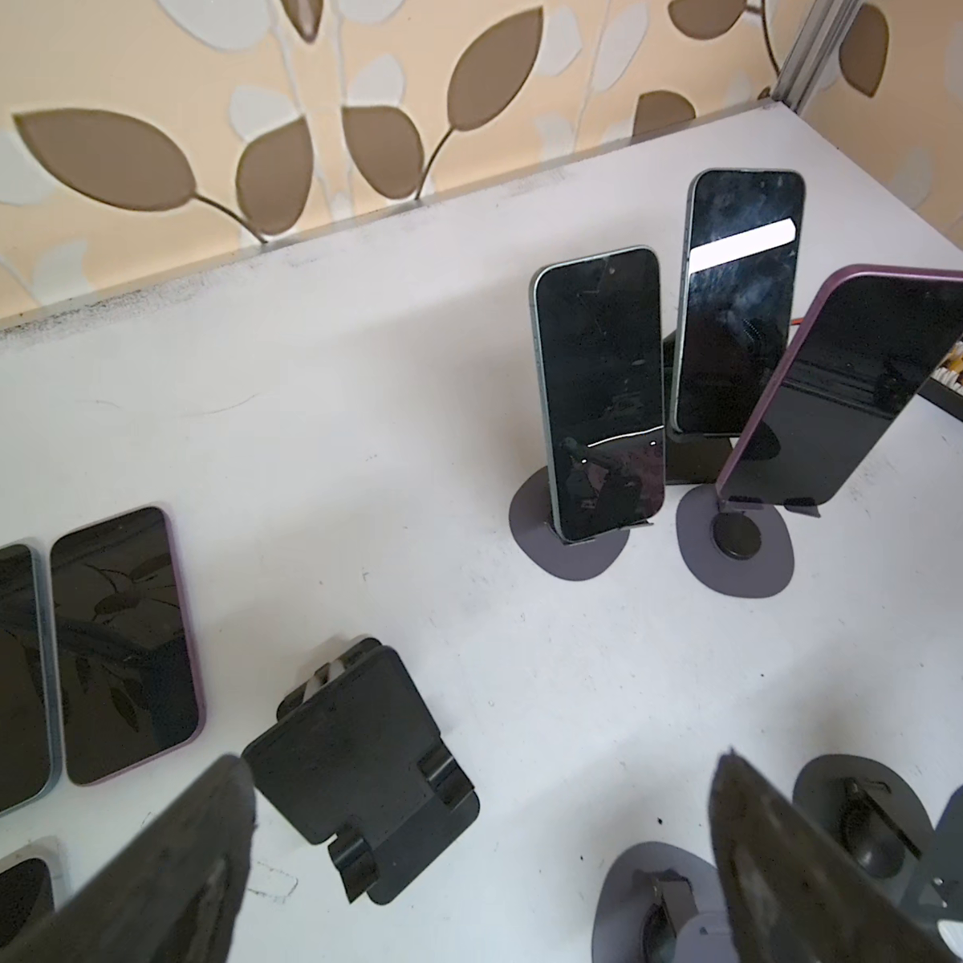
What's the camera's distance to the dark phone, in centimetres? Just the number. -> 29.1
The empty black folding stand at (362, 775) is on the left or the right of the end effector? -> left
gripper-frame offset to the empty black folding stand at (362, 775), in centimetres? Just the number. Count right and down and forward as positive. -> [-5.3, 12.5, 9.1]
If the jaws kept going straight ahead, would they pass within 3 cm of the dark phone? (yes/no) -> no
